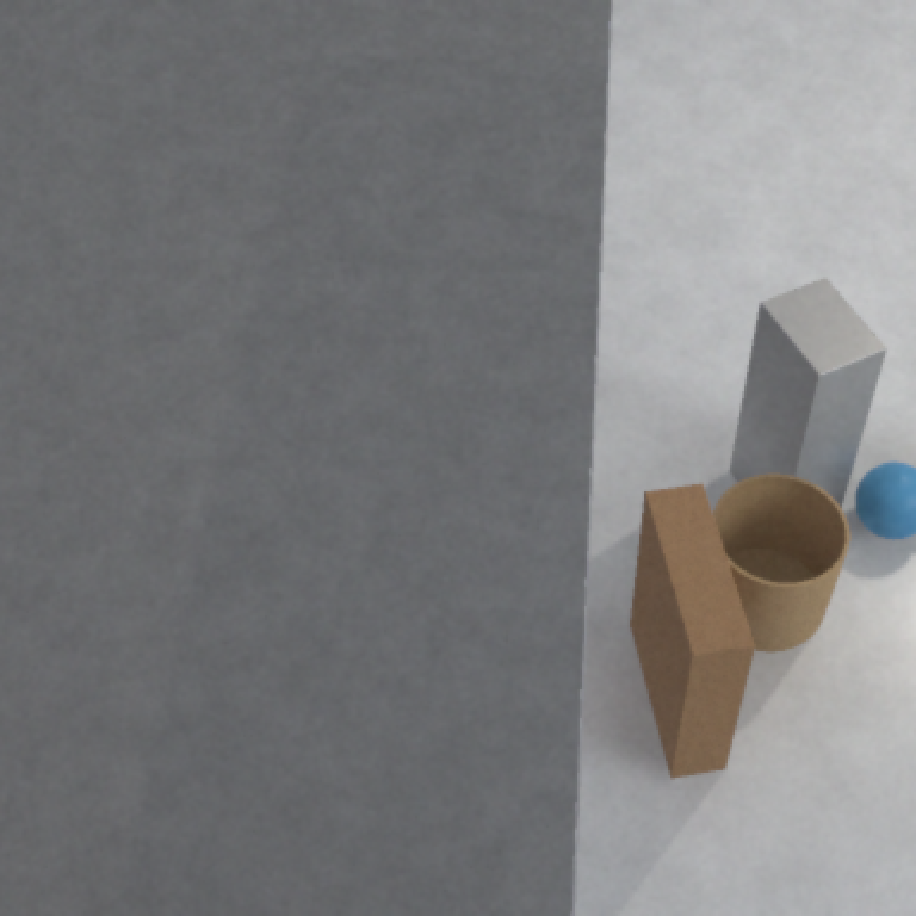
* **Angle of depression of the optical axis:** 52 degrees
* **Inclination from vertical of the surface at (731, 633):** 90 degrees
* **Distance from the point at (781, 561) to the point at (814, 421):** 6.3 inches
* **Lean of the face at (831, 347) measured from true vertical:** 90 degrees
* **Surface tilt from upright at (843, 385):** 0 degrees
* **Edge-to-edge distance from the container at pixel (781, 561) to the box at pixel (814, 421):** 0.3 inches
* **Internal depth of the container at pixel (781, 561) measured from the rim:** 3.9 inches
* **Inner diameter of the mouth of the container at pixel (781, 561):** 4.0 inches
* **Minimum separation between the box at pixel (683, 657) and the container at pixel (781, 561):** 0.7 inches
